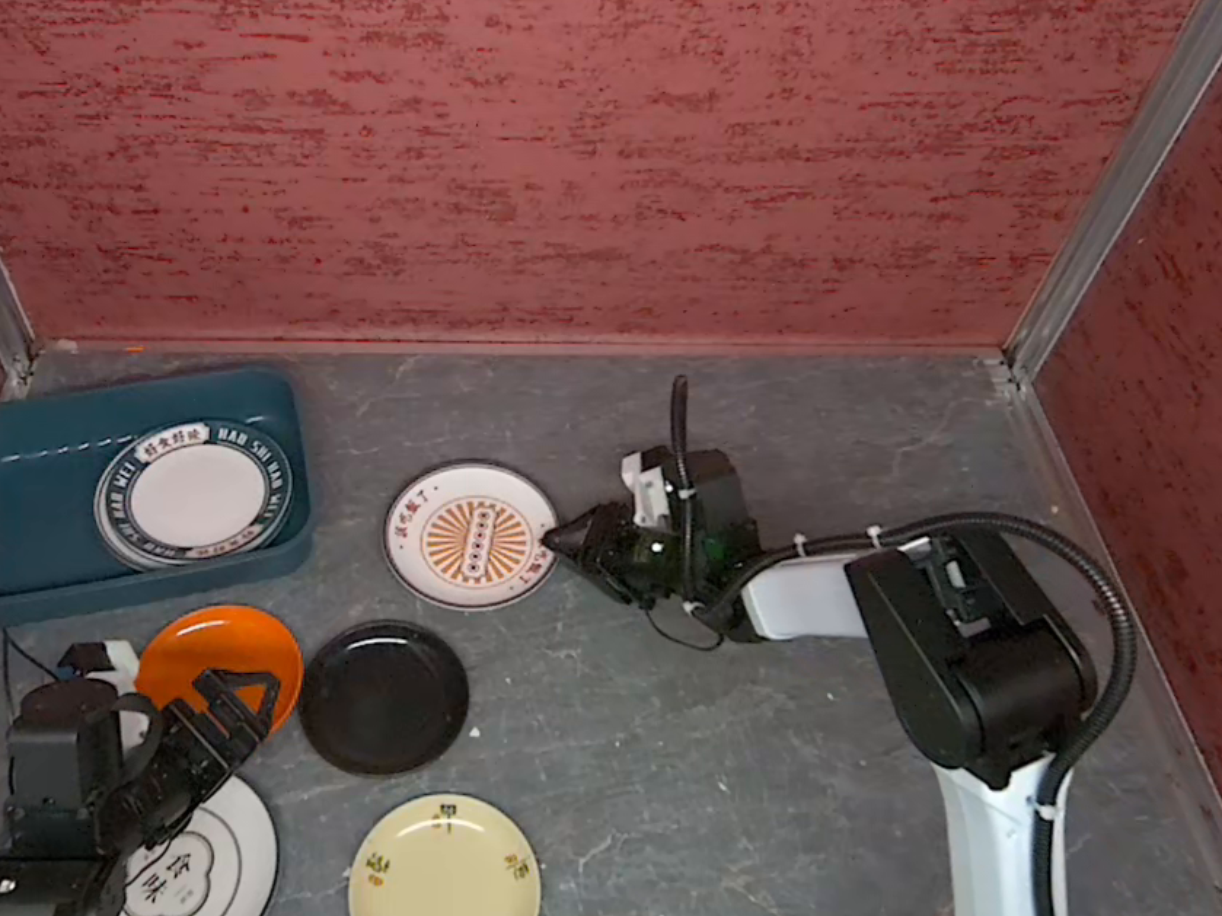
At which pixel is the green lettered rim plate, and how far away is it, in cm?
(197, 494), 107.0 cm
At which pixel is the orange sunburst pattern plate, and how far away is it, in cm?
(463, 535), 106.8 cm
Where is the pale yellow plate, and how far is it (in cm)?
(446, 890), 84.7 cm
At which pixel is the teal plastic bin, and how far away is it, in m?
(24, 535), 1.067 m
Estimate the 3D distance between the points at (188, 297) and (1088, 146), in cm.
98.6
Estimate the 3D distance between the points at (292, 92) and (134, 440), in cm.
39.7
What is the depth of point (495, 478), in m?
1.115
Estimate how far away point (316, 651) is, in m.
0.982
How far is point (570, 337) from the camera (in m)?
1.278
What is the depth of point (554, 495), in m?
1.104
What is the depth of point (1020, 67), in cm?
101.5
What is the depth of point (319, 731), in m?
0.924
